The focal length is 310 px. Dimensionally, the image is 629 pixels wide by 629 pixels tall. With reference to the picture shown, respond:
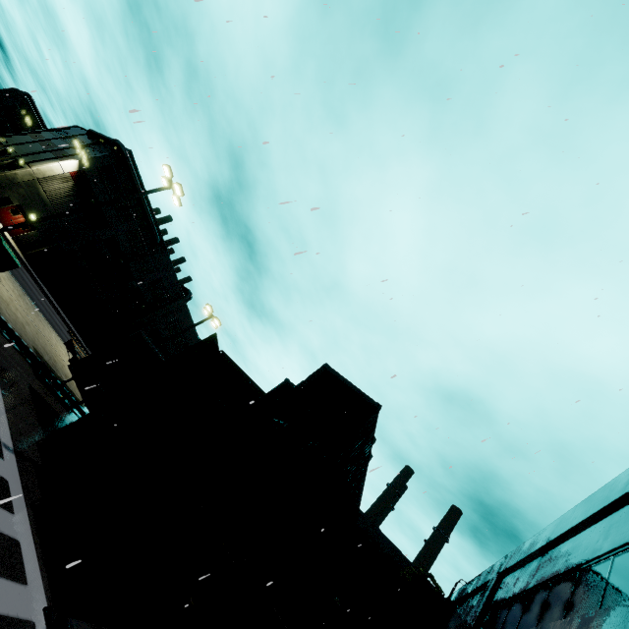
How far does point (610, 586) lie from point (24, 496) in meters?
12.5

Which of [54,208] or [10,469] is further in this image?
[54,208]

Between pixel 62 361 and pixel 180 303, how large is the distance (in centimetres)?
3221

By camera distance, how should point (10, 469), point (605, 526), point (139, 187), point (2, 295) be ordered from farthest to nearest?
point (139, 187)
point (2, 295)
point (605, 526)
point (10, 469)

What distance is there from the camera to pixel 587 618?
650 centimetres

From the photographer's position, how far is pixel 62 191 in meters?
35.1

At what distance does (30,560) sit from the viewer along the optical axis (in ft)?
18.1

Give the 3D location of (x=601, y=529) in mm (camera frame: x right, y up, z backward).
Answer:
(7484, -5591, -8188)

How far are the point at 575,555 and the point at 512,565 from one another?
490cm

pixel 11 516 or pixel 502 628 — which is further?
pixel 502 628

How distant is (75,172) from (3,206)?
7643 millimetres

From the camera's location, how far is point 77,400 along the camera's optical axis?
15.9 metres

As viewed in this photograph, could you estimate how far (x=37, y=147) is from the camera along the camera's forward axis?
40.4 metres

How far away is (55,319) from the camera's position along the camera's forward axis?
30.6 metres

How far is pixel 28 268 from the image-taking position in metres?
32.4

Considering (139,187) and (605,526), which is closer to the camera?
(605,526)

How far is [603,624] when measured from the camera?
5945 mm

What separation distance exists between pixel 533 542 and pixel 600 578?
5.31m

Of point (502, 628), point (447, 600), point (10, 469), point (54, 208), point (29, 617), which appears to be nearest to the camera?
point (29, 617)

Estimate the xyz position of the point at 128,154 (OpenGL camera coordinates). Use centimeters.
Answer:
(-2171, 1861, -3666)

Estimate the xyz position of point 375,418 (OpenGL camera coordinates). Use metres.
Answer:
(2.04, -3.45, -10.47)

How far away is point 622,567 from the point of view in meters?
6.73

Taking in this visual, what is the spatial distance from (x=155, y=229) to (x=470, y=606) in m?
47.4
